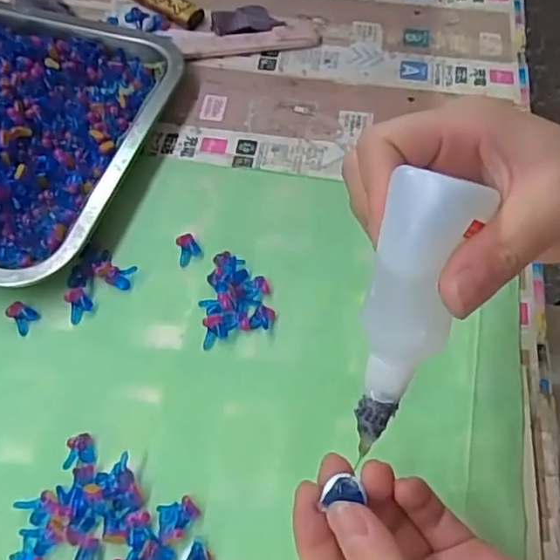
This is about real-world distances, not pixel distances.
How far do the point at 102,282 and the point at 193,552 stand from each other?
15.4 cm

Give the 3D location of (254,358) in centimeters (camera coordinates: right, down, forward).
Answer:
(-1.3, 4.1, 31.9)

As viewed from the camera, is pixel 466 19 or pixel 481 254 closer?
pixel 481 254

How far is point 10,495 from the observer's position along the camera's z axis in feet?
0.942

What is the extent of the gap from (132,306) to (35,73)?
19.0 cm

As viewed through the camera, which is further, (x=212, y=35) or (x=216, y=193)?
(x=212, y=35)

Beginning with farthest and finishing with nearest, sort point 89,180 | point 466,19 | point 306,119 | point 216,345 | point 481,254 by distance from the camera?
point 466,19
point 306,119
point 89,180
point 216,345
point 481,254

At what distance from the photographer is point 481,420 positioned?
0.299m

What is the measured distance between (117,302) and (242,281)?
0.232 ft

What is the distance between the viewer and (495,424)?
0.299 meters

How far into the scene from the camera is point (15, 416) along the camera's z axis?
1.007 ft

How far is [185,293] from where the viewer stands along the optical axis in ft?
1.122

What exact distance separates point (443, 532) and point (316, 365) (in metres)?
0.105

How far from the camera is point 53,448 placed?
298 millimetres

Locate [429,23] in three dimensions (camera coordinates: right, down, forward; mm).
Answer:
(116, -199, 461)

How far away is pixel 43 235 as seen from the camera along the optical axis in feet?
1.163

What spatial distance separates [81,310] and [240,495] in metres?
0.133

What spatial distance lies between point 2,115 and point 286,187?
186mm

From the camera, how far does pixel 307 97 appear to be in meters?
0.421

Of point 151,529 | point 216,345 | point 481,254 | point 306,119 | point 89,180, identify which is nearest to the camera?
point 481,254

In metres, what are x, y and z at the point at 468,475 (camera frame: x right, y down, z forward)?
(0.090, 0.093, 0.288)

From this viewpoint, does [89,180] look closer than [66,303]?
No

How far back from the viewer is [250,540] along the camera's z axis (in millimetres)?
277
